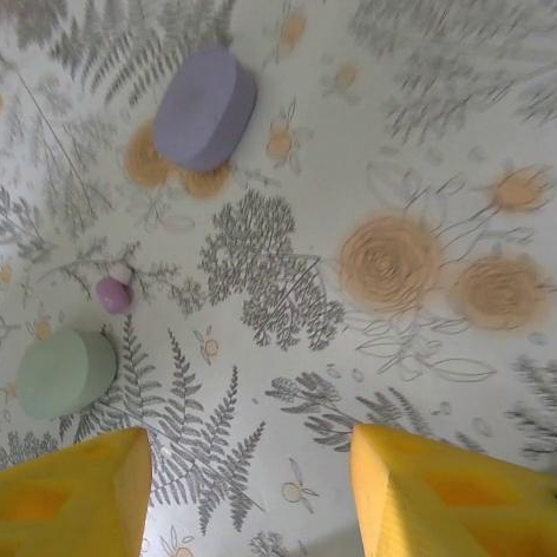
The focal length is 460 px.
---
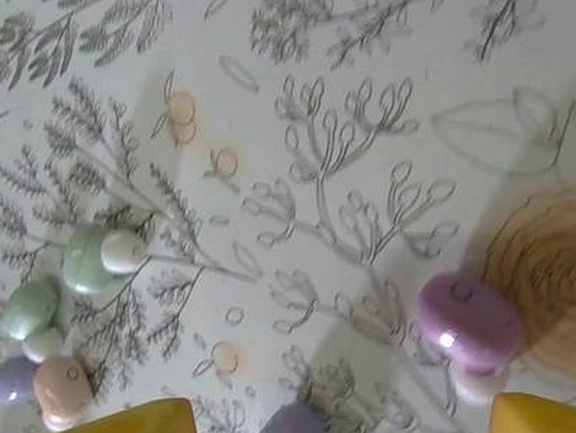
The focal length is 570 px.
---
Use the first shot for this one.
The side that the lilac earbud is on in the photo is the left.
